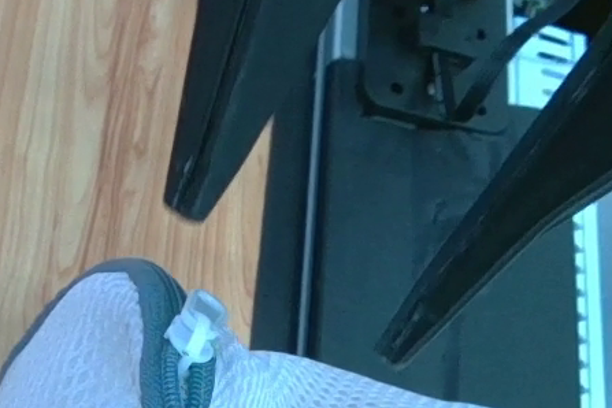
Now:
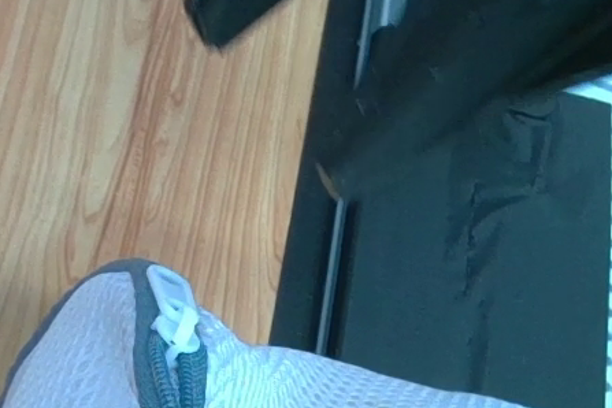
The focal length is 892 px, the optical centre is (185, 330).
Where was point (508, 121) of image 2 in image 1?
[464, 138]
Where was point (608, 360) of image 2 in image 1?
[581, 363]
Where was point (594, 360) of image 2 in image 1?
[568, 364]
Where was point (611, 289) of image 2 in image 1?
[579, 294]
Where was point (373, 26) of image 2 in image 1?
[327, 59]
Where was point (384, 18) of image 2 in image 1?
[336, 51]
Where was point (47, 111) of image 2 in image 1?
[15, 173]
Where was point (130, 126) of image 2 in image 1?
[97, 180]
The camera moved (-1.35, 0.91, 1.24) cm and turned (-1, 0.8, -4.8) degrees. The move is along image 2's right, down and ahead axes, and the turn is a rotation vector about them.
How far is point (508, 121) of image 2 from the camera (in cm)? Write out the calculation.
Same point in image 1: (464, 138)
Lens distortion: small
Corrected for the turn = (464, 138) rotated by (1, -0.8, 4.8) degrees = (467, 146)
Parallax in x = 467 - 508 = -41 px
Pixels from centre = 467 - 185 = 282 px
Depth = (focal length * move right - pixels from centre * move ahead) / parallax = (892 * (-1.35) - 282 * 1.24) / (-41) = (-1204.2 - 349.68) / (-41) = -1553.88 / (-41) = 37.9 cm
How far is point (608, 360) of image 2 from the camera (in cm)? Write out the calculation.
Same point in image 1: (581, 363)
Lens distortion: small
Corrected for the turn = (581, 363) rotated by (1, -0.8, 4.8) degrees = (562, 380)
Parallax in x = 562 - 608 = -46 px
Pixels from centre = 562 - 185 = 377 px
Depth = (focal length * move right - pixels from centre * move ahead) / parallax = (892 * (-1.35) - 377 * 1.24) / (-46) = (-1204.2 - 467.48) / (-46) = -1671.68 / (-46) = 36.3 cm
